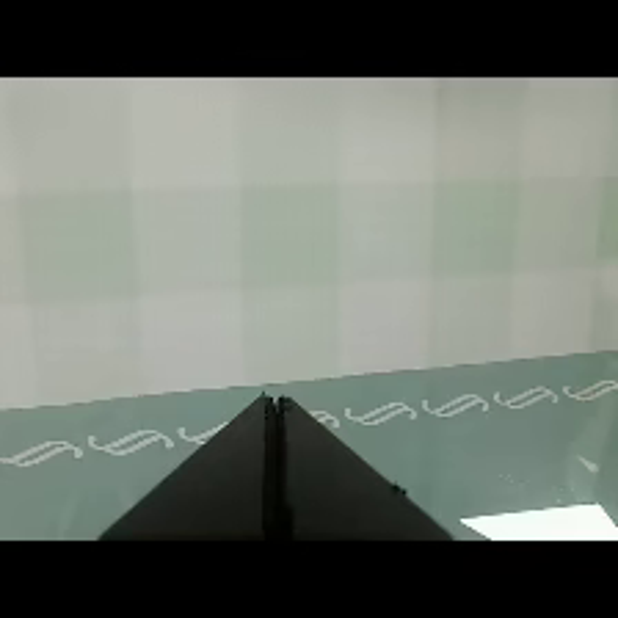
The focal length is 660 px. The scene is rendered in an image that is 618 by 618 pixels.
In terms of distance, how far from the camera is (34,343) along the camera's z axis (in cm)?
24.2

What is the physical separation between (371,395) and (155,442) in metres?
0.09

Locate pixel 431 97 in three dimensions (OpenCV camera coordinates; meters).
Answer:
(0.056, -0.086, 0.258)

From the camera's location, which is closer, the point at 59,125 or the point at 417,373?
the point at 59,125

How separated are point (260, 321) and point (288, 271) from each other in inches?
0.88

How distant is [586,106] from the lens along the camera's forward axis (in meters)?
0.27

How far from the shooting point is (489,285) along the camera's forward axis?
281mm

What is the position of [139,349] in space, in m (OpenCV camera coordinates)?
(-0.056, 0.011, 0.251)

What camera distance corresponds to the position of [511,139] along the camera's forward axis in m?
0.27

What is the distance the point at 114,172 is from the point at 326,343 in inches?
4.12

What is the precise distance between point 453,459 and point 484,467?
1.6 centimetres

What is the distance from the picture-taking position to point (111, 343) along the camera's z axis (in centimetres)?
24.9

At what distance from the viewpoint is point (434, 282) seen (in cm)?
27.5

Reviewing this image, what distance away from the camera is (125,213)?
0.787 ft

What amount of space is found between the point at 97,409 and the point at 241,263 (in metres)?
0.08

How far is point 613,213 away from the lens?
0.29 meters

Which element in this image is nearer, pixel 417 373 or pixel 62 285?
pixel 62 285

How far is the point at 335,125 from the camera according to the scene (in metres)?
0.25

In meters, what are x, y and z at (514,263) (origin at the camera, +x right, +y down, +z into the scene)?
(0.096, -0.024, 0.282)

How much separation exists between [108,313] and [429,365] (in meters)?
0.13

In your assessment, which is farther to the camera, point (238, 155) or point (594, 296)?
point (594, 296)
